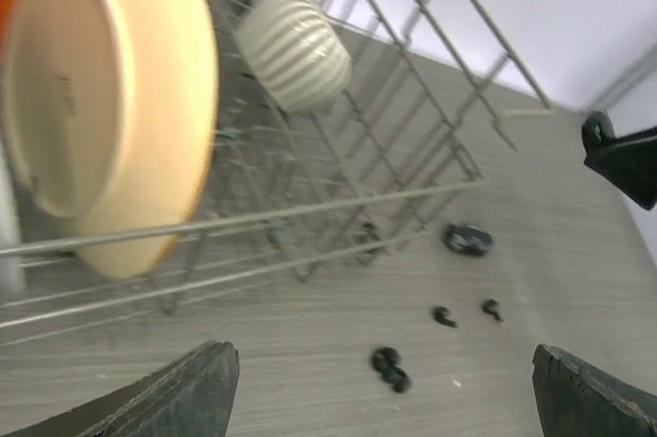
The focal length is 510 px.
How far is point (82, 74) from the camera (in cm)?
26.0
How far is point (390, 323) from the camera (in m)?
0.50
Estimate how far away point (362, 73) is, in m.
0.67
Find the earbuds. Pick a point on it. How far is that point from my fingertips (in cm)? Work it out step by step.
Where the fingertips would meet: pixel (383, 347), depth ≈ 14.9 cm
Earbuds: pixel (390, 367), depth ≈ 47.0 cm
Ahead = object depth - fingertip depth = 47.0 - 14.9 = 32.1 cm
Right of the fingertips ≈ -0.1 cm
Down from the fingertips ≈ 5.7 cm
Total distance = √(ahead² + right² + down²) = √(32.1² + (-0.1)² + 5.7²) = 32.6 cm
